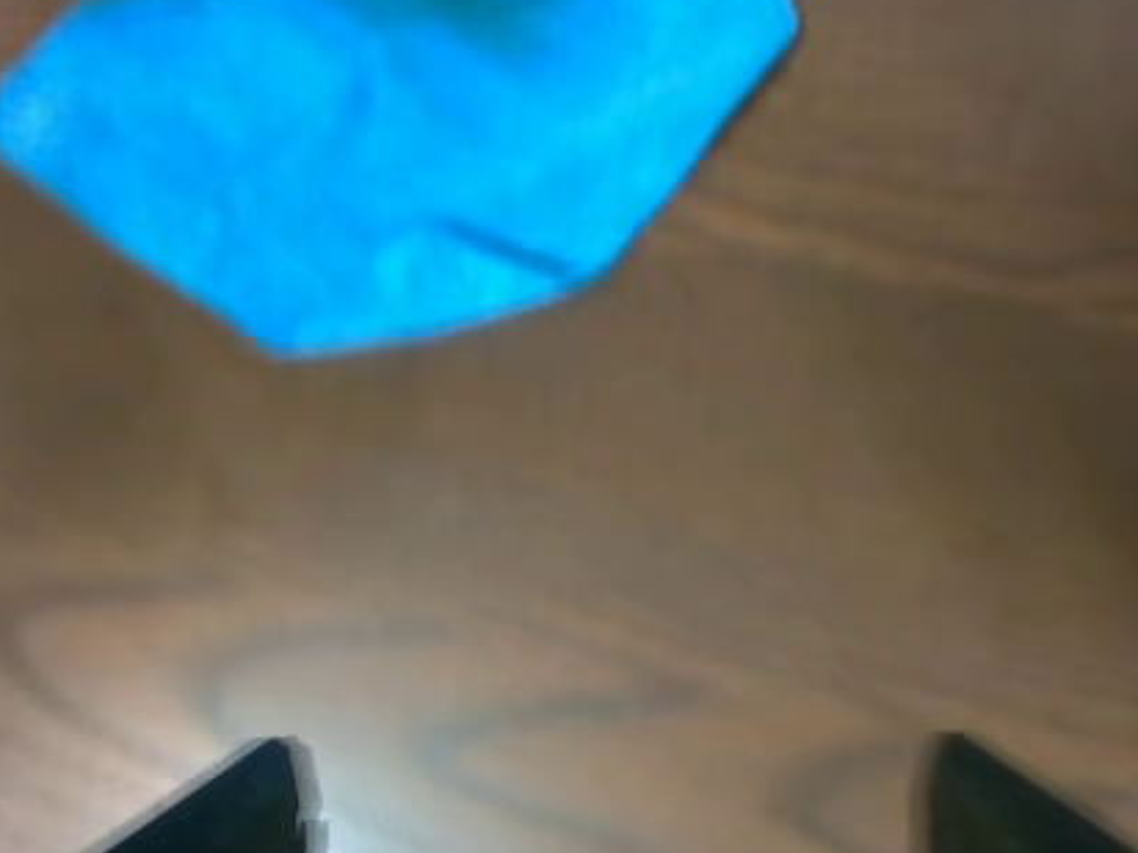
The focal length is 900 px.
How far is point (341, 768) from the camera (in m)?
0.34
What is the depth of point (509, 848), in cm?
33.4
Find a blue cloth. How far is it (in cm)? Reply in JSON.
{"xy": [374, 158], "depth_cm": 40.1}
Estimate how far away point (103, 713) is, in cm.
35.7
